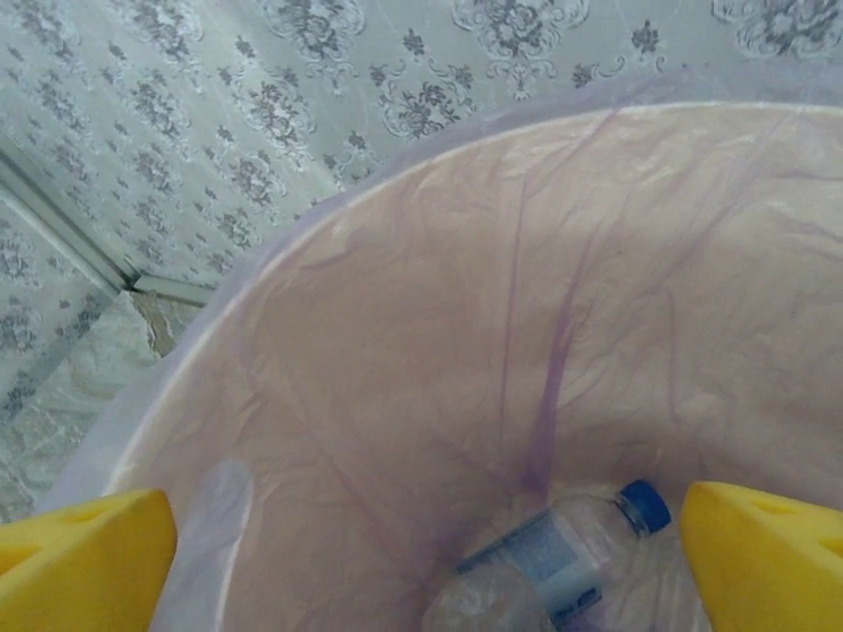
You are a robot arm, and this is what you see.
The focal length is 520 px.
### Please provide the x, y, z coordinates, in centimetres, of the bottle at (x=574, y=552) in a frame centered at the closed fingertips of the gripper and aligned with the camera (x right, y down, z forward).
(9.0, 10.6, 21.4)

